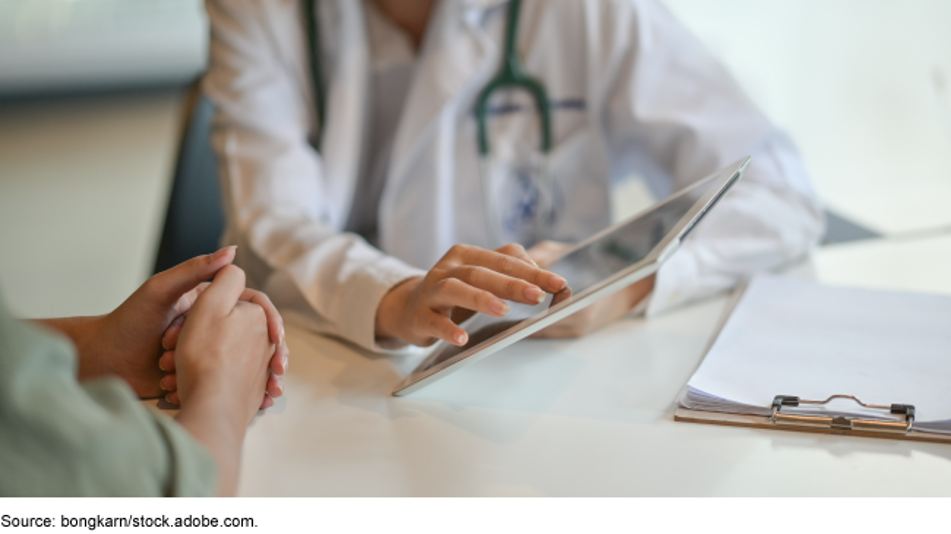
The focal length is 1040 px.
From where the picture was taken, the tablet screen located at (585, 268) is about 68.1 centimeters away.
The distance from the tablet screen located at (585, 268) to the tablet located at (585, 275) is 2.3 centimeters.
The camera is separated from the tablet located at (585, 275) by 65.8 centimeters.
